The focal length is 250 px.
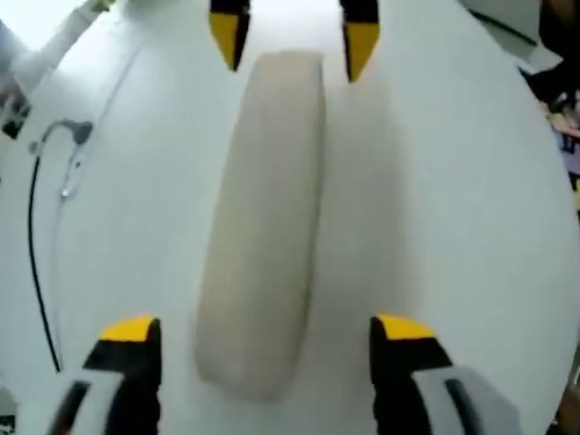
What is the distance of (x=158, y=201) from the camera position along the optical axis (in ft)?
0.57

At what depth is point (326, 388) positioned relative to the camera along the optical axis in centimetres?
11.9

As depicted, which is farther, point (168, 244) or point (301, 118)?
point (168, 244)

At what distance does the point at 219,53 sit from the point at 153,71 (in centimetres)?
9.8

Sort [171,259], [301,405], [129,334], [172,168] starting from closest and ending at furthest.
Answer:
[129,334] → [301,405] → [171,259] → [172,168]

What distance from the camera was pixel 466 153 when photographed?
149mm

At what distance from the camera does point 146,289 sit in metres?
0.15

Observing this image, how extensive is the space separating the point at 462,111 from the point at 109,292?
34.2 centimetres

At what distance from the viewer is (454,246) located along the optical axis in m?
0.13

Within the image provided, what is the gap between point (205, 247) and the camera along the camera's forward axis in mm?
156

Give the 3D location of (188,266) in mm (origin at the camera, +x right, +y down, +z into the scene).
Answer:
(-69, 34, 153)

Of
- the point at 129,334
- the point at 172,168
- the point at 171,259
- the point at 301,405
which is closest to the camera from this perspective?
the point at 129,334

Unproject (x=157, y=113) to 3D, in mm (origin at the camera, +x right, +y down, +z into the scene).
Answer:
(-134, -108, 205)

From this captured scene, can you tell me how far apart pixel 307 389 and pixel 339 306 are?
2.21 inches

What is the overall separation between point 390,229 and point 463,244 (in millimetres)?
57

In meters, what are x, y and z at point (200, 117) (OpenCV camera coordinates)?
(-0.078, -0.089, 0.191)

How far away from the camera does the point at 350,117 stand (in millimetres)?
170

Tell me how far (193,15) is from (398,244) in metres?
0.44

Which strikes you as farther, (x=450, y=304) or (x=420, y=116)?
(x=420, y=116)

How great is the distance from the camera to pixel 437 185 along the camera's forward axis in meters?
0.15

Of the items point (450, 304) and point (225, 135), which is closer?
point (450, 304)

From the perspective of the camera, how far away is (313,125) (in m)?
0.14
